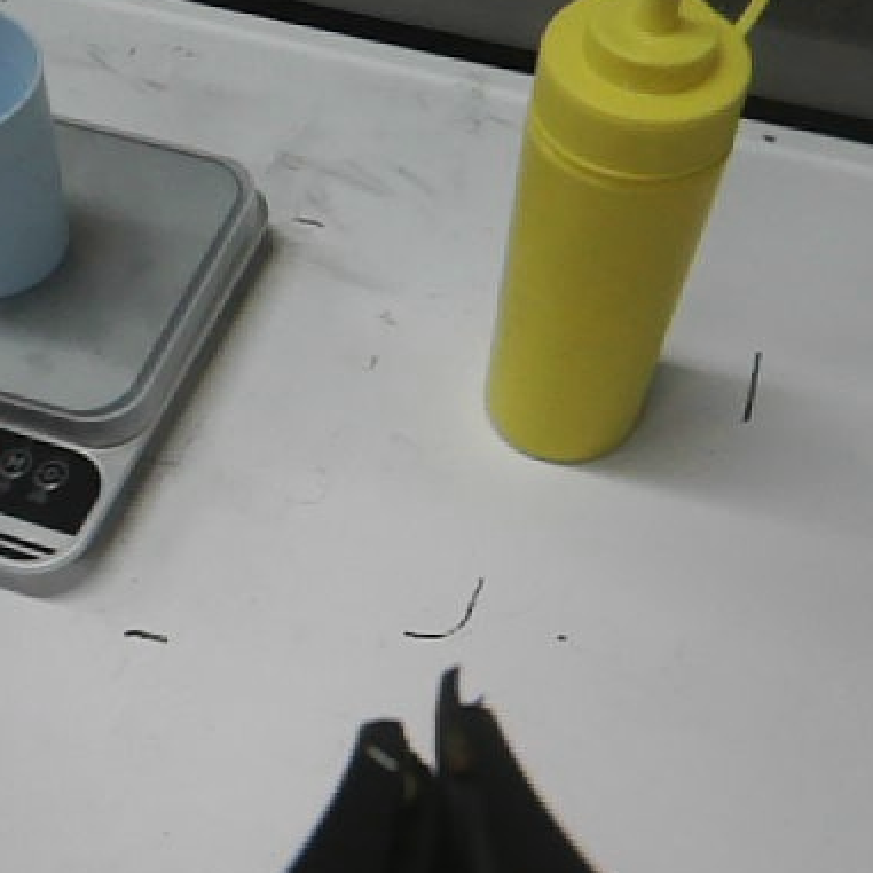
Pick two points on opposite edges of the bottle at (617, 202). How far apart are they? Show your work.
Real size ≈ 6.1 cm
Opposite edges: (518, 173), (705, 228)
Size in pixels = √((705 − 518)² + (228 − 173)²) = 195 px
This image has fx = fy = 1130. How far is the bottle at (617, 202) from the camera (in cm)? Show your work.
Distance = focal length × real size ÷ size in pixels = 1130 × 6.1 ÷ 195 = 35.3 cm
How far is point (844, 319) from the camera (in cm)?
49.7
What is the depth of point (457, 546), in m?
0.426
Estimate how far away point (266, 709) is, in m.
0.388
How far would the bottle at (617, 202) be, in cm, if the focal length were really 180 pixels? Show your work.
Distance = focal length × real size ÷ size in pixels = 180 × 6.1 ÷ 195 = 5.6 cm
